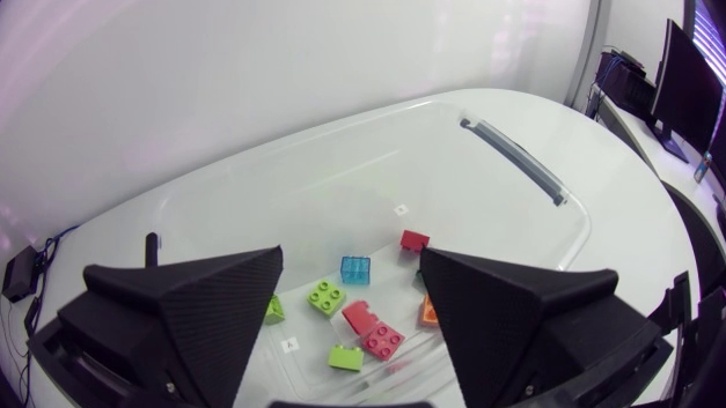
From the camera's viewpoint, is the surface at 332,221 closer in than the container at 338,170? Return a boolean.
False

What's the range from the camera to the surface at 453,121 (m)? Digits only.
0.232

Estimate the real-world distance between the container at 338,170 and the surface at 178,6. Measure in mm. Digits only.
374

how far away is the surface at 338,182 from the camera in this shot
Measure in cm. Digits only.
23.1

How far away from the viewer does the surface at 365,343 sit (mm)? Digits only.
238

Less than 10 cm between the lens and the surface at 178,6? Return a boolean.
False

